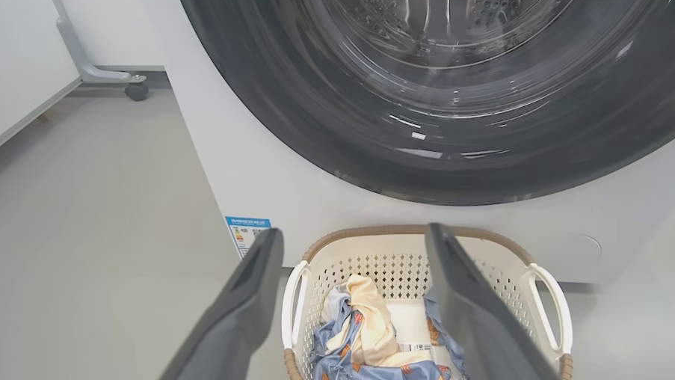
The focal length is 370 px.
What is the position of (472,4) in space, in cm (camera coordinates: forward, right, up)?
(35.3, 13.2, 18.1)

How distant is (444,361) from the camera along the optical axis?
1.548 feet

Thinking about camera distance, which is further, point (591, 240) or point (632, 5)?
point (591, 240)

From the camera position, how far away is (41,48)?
0.889 metres

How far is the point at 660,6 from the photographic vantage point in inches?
10.50

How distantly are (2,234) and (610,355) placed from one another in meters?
1.053

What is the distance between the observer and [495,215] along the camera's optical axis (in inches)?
17.92

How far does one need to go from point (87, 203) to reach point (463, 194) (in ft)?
2.443

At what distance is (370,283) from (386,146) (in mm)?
214

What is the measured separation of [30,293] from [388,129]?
2.121ft

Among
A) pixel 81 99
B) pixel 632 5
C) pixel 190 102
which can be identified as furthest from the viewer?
pixel 81 99

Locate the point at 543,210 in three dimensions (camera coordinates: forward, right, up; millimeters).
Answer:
(441, 253, -25)

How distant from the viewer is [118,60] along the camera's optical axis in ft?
3.299

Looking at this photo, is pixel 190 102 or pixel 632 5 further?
pixel 190 102

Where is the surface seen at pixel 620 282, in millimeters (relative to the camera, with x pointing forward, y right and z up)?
(559, 450, -147)

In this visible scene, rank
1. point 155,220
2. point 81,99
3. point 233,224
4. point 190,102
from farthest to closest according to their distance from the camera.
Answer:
point 81,99, point 155,220, point 233,224, point 190,102

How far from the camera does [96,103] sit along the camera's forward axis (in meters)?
1.090

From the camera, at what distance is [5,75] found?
0.810m

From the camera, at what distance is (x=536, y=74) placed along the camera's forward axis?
1.164 ft

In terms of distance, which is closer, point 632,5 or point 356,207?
point 632,5

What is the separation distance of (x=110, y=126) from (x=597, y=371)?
1.155m

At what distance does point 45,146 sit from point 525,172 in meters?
1.088

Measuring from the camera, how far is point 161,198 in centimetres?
75.7
